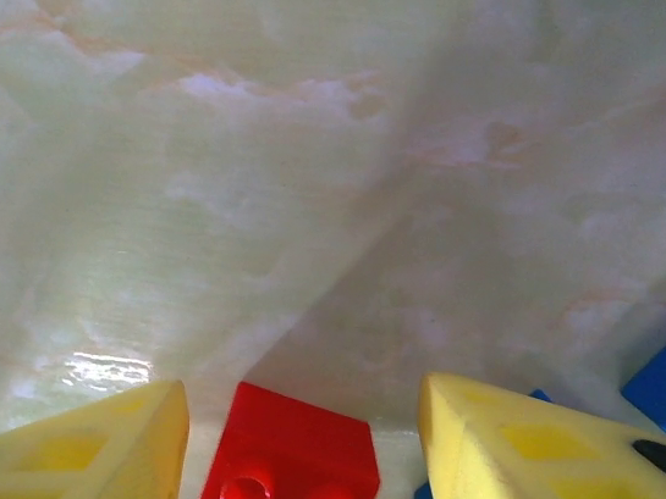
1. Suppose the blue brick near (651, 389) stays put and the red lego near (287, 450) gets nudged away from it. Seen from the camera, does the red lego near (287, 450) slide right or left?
Left.
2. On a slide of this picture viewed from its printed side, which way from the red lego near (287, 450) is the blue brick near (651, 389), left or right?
Right.
